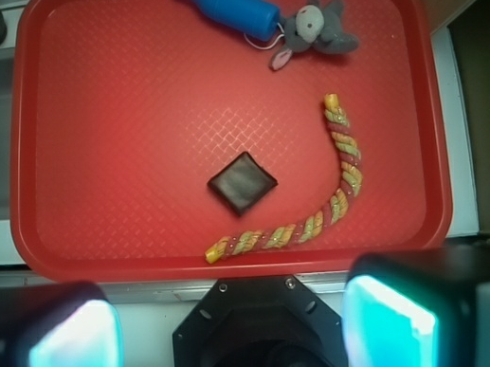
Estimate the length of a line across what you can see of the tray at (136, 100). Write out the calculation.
True span ≈ 39.4 cm
Opposite edges: (12, 128), (440, 114)
Span in pixels = √((440 - 12)² + (128 - 114)²) = 428 px
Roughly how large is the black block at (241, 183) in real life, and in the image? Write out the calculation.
True span ≈ 4.1 cm
Opposite edges: (224, 199), (260, 167)
Span in pixels = √((260 - 224)² + (199 - 167)²) = 48 px
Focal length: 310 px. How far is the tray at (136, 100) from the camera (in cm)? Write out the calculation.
Distance = focal length × true span / span in pixels = 310 × 39.4 / 428 = 28.5 cm
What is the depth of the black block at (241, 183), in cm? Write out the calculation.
Distance = focal length × true span / span in pixels = 310 × 4.1 / 48 = 26.5 cm
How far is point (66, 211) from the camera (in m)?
0.280
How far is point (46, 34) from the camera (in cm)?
29.3
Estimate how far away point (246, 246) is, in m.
0.268
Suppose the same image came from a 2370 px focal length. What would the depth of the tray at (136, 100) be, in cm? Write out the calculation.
Distance = focal length × true span / span in pixels = 2370 × 39.4 / 428 = 218.2 cm
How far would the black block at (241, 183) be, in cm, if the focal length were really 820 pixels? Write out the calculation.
Distance = focal length × true span / span in pixels = 820 × 4.1 / 48 = 70.0 cm
